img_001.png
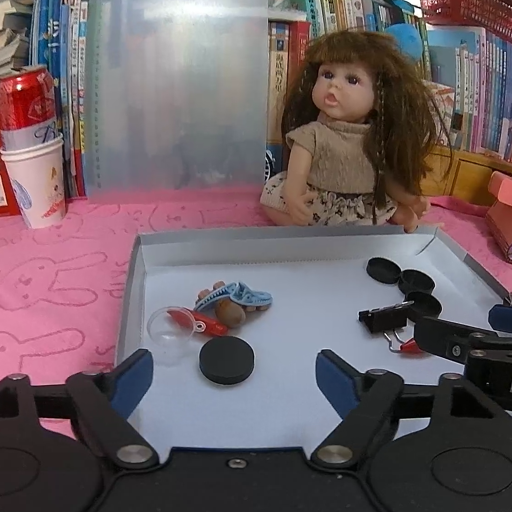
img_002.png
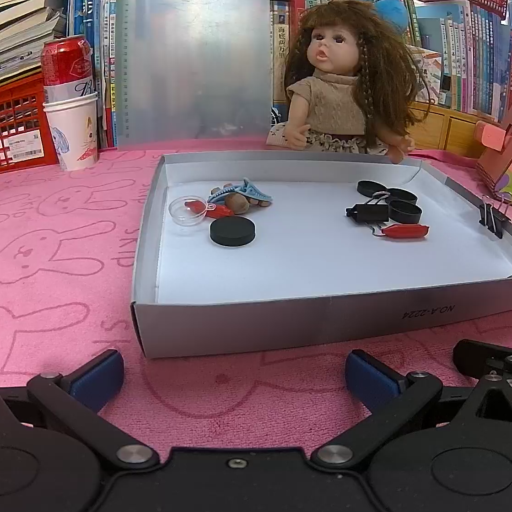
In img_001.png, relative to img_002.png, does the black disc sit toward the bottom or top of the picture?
Bottom.
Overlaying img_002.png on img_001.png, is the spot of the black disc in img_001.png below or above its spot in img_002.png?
Below.
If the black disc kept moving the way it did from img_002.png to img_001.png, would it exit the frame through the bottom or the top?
The bottom.
